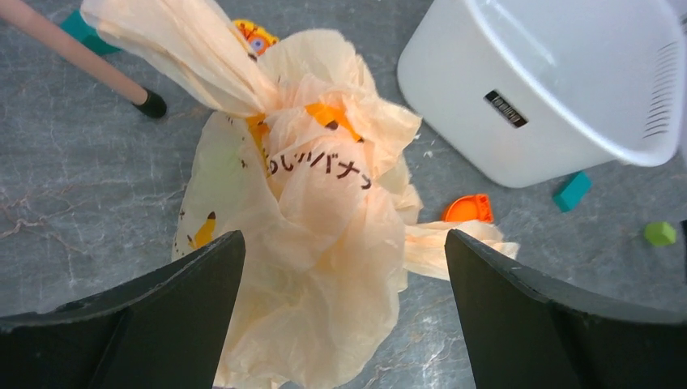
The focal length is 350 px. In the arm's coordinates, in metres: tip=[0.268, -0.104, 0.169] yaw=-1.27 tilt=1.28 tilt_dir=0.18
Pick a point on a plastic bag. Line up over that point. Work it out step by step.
Plastic bag: pixel (301, 182)
Where the gripper would land: (334, 245)
Offset right in the picture ≈ -0.016 m
Offset up in the picture ≈ 0.029 m
Picture right, in the arm's axes = (cos(yaw), sin(yaw)) = (cos(-1.27), sin(-1.27)) = (0.296, -0.955)
Picture up, in the arm's axes = (-sin(yaw), cos(yaw)) = (0.955, 0.296)
Move = offset right * picture right + offset up * picture up = -0.016 * (0.296, -0.955) + 0.029 * (0.955, 0.296) = (0.023, 0.024) m
Target = tip + move = (0.268, -0.104) + (0.023, 0.024) = (0.291, -0.080) m
Distance to move = sqrt(0.023^2 + 0.024^2) = 0.033 m
Lined up before moving (within 0.02 m)? 0.033 >= 0.02, so no
